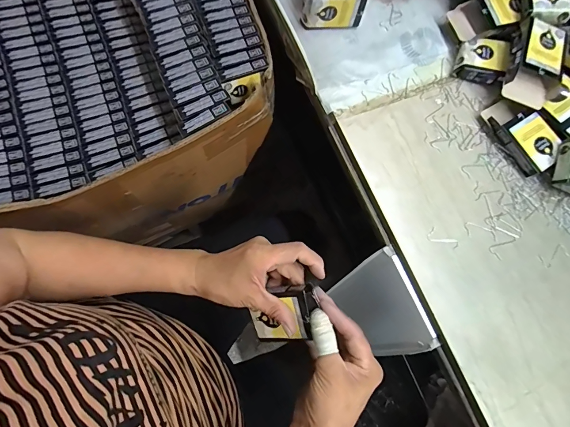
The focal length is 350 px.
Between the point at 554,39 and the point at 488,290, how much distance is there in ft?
1.029

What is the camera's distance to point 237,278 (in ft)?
1.101

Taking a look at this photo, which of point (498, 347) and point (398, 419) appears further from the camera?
point (398, 419)

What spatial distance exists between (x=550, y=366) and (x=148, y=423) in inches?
15.46

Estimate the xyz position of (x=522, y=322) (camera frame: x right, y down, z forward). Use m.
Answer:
(0.254, 0.116, 0.374)

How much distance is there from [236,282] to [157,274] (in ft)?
0.291

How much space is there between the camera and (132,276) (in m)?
0.358

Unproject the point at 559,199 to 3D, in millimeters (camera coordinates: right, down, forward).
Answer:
(328, -17, 420)

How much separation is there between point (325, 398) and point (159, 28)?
1.654 ft

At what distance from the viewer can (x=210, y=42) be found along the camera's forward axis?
49.3 centimetres

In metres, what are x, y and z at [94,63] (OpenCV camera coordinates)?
(-0.293, -0.231, 0.539)

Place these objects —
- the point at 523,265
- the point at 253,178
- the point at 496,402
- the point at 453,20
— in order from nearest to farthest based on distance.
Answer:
the point at 496,402, the point at 523,265, the point at 453,20, the point at 253,178

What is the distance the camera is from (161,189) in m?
0.548

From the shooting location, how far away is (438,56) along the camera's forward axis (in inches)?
18.63

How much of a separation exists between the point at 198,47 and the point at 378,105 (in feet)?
0.853

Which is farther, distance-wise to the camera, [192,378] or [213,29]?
[213,29]

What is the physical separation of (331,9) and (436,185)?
0.840 ft

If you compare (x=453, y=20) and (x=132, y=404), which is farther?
(x=453, y=20)

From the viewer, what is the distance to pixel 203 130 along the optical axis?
0.455 m

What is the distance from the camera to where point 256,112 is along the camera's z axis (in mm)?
500

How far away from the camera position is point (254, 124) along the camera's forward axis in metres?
0.526

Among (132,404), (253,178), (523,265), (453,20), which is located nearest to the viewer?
(132,404)

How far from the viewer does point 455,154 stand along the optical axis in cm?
43.1
